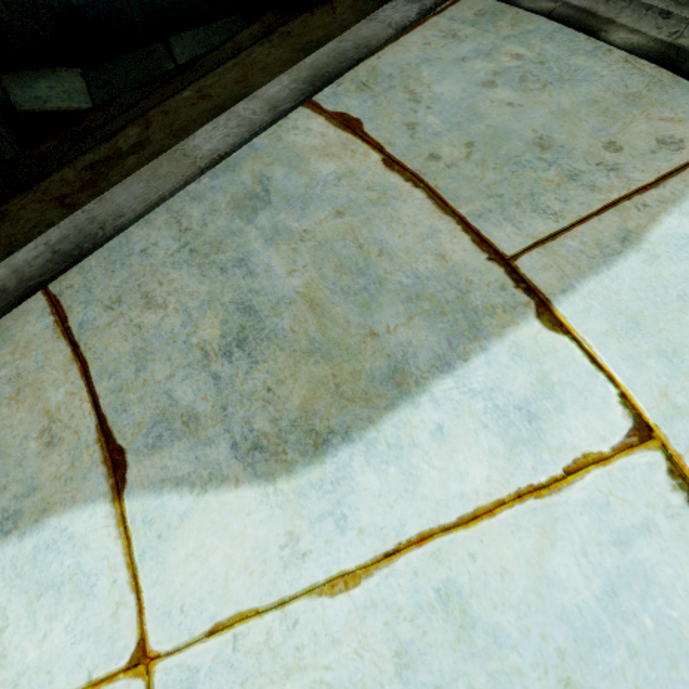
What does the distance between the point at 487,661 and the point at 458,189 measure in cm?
155

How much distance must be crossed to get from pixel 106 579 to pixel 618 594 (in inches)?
51.0

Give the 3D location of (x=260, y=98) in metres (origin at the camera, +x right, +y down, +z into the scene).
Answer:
(-0.41, -1.19, 2.30)

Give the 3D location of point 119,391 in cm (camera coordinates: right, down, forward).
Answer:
(-74, 15, 160)

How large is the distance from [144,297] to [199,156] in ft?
2.46

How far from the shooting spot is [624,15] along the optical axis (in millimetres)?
2184

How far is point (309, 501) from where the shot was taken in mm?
1324

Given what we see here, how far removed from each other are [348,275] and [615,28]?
1829 millimetres

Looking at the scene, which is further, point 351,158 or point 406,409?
point 351,158

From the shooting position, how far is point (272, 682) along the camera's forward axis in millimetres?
1124

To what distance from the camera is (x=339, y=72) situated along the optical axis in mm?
2346

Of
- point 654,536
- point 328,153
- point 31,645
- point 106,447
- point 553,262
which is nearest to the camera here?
point 654,536

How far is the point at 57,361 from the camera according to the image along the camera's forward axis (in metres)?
1.70

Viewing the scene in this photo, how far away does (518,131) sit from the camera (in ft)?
6.51

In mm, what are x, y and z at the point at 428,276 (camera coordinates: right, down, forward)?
(296, -239, 1660)

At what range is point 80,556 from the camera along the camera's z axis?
134 cm

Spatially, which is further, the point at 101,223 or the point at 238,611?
the point at 101,223

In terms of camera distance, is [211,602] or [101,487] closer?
[211,602]

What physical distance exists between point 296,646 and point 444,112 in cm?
210

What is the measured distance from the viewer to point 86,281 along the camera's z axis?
188 centimetres

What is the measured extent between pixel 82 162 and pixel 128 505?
6.32 feet

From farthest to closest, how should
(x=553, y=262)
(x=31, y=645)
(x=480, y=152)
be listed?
(x=480, y=152) > (x=553, y=262) > (x=31, y=645)

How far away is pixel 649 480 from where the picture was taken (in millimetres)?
1226
